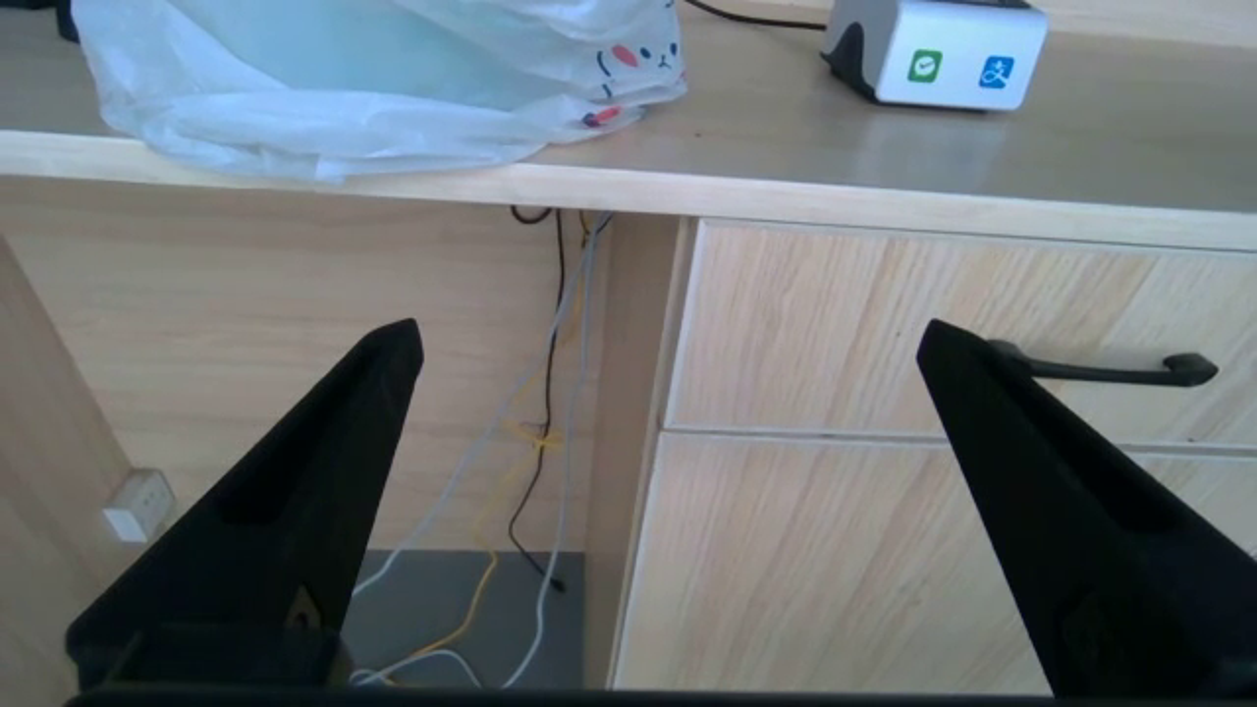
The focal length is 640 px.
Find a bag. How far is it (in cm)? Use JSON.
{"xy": [303, 89], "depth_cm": 21.8}
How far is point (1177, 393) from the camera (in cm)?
37.0
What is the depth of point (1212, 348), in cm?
34.8
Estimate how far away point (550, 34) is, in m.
0.232
